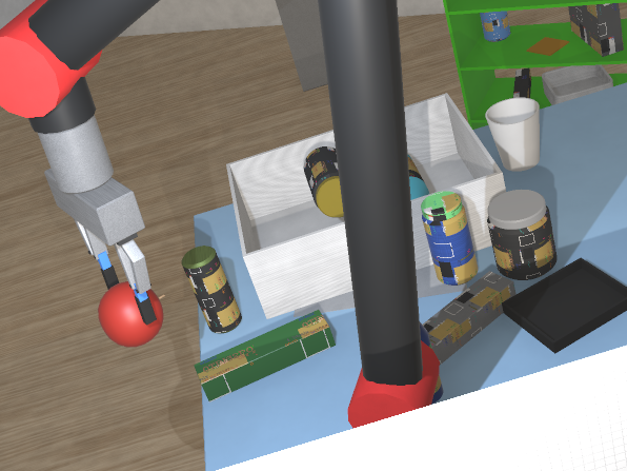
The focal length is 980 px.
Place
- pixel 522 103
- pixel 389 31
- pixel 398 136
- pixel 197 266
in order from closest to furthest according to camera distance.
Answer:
1. pixel 389 31
2. pixel 398 136
3. pixel 197 266
4. pixel 522 103

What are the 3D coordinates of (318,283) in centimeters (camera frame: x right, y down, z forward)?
(0.7, 7.3, 148.3)

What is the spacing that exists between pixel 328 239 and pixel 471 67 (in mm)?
1555

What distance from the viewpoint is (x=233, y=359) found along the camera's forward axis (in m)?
1.384

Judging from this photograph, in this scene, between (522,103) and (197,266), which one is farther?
(522,103)

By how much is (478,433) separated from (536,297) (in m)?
0.649

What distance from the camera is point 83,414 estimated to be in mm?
2623

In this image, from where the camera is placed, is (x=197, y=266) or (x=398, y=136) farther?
(x=197, y=266)

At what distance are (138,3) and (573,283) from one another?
0.762 metres

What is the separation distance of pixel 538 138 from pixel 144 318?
0.801 meters

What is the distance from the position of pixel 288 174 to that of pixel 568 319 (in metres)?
0.599

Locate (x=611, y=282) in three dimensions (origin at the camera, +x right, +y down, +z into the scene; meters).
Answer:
(0.408, 0.065, 1.333)

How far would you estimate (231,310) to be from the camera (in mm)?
1486

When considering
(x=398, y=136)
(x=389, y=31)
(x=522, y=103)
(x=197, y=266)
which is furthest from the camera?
(x=522, y=103)

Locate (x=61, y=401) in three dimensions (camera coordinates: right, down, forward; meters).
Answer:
(-0.685, 0.452, 2.693)

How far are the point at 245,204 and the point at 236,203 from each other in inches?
6.34

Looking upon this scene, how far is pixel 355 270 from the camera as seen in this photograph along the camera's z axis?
99.5 cm

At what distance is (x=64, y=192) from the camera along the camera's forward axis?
42.36 inches

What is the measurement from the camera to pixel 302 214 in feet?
5.632

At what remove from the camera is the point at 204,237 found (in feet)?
5.735

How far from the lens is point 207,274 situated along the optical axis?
56.64 inches

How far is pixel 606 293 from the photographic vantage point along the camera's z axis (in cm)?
133.3
